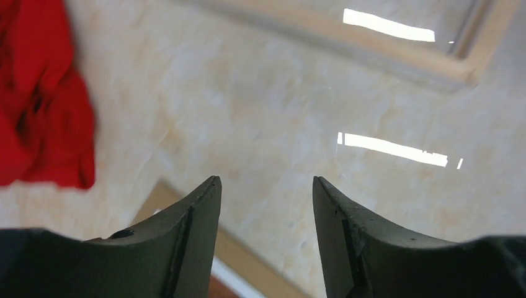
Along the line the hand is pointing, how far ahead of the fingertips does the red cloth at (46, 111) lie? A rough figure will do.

about 10 centimeters

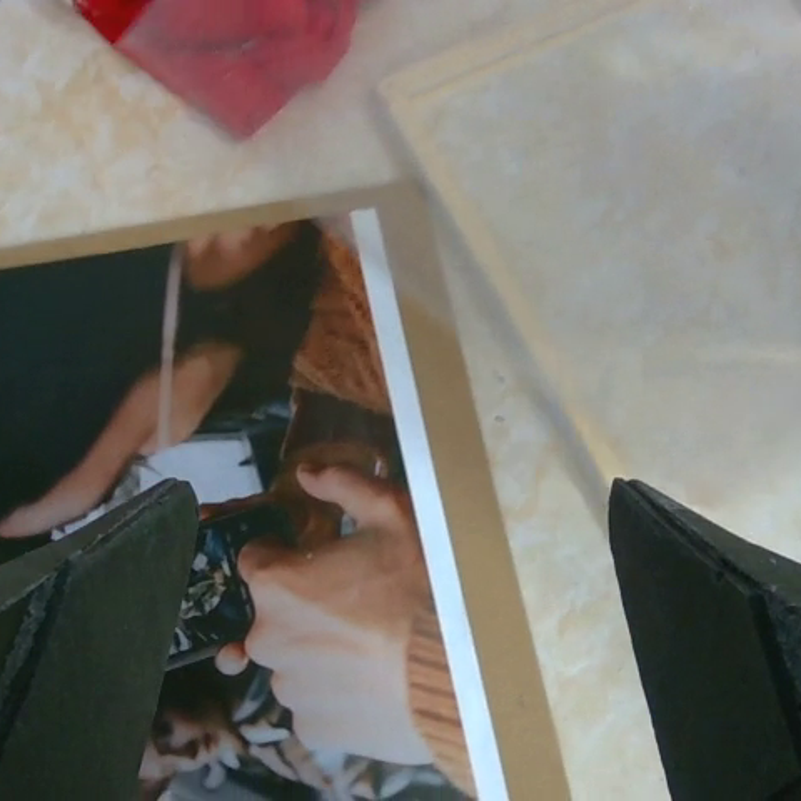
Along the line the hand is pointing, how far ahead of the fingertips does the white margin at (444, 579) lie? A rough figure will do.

about 11 centimeters

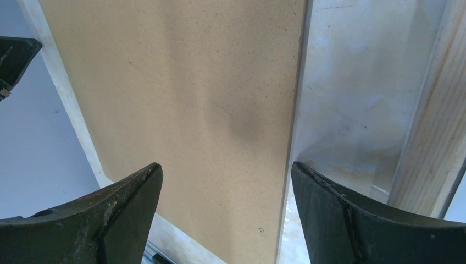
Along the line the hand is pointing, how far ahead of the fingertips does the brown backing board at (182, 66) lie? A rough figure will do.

about 7 centimeters

